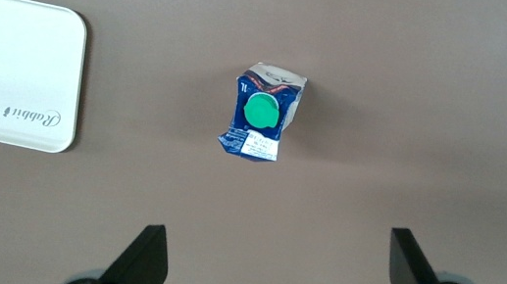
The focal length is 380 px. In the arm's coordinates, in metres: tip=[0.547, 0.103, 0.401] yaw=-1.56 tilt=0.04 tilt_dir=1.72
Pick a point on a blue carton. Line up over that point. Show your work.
Blue carton: pixel (269, 90)
Where the gripper would land: (307, 106)
Error right in the picture: about -0.033 m
Error up in the picture: about 0.042 m
Picture right, in the arm's axes = (cos(yaw), sin(yaw)) = (cos(-1.56), sin(-1.56)) = (0.011, -1.000)
Picture up, in the arm's axes = (-sin(yaw), cos(yaw)) = (1.000, 0.011)
Move = error right * picture right + error up * picture up = -0.033 * (0.011, -1.000) + 0.042 * (1.000, 0.011) = (0.042, 0.033) m
Goal = tip + move = (0.547, 0.103) + (0.042, 0.033) = (0.589, 0.136) m
Distance to move = sqrt(0.042^2 + 0.033^2) = 0.053 m
Lined up already (within 0.02 m)? 0.053 >= 0.02, so no
